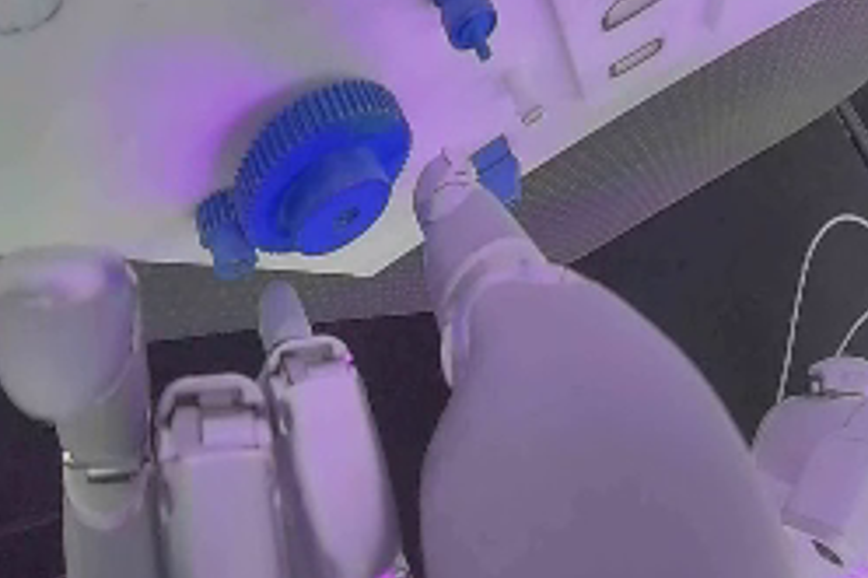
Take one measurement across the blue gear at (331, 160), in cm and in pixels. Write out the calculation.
Real span ≈ 5.8 cm
Edge pixels: (253, 239), (394, 98)
Apparent span = √((394 − 253)² + (239 − 98)²) = 199 px
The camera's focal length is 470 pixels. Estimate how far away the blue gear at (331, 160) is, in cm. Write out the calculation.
Distance = focal length × real span / apparent span = 470 × 5.8 / 199 = 13.7 cm
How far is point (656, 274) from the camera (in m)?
0.636
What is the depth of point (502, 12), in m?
0.132
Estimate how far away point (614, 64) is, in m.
0.171
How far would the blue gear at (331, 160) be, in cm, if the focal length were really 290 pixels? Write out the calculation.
Distance = focal length × real span / apparent span = 290 × 5.8 / 199 = 8.5 cm
